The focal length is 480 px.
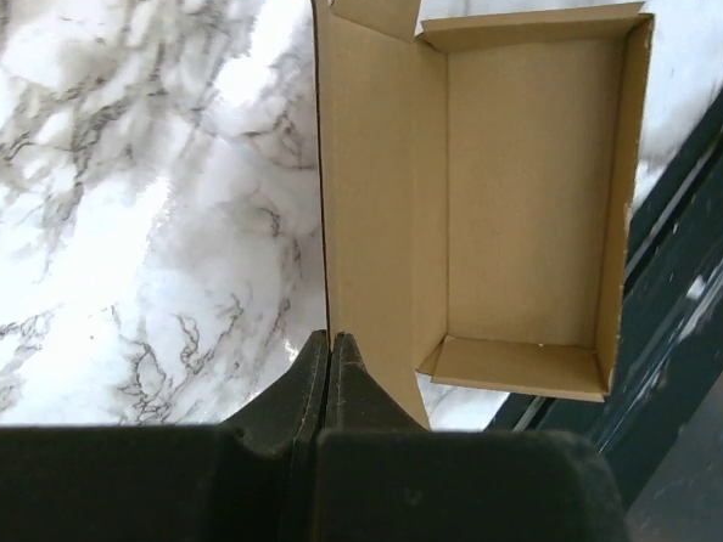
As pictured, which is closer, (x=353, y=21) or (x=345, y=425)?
(x=345, y=425)

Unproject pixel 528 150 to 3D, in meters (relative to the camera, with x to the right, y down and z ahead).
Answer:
(0.090, -0.065, 0.258)

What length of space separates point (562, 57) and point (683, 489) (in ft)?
1.243

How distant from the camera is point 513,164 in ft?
0.863

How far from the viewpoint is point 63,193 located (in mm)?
240

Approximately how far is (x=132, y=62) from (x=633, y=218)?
1.106ft

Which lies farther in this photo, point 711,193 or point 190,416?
point 711,193

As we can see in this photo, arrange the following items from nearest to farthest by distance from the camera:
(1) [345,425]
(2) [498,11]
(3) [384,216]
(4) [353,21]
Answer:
(1) [345,425] < (4) [353,21] < (3) [384,216] < (2) [498,11]

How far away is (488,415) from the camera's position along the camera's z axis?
33.7 cm

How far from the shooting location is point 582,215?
0.848ft

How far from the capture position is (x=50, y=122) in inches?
9.19

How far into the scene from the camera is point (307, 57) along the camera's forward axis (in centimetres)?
26.5

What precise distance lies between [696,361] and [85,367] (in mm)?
439

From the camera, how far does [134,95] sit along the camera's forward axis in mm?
242

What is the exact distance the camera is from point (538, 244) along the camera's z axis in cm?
27.1

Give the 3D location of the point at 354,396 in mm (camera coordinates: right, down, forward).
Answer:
(-1, 24, 90)

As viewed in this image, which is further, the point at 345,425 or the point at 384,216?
the point at 384,216

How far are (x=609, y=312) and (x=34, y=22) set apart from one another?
0.322 metres

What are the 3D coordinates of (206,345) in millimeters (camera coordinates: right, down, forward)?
(-90, 43, 272)

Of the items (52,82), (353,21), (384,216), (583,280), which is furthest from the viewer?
(583,280)

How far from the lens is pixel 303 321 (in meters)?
0.287

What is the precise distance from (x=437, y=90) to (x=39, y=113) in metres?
0.199

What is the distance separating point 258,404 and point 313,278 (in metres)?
0.198
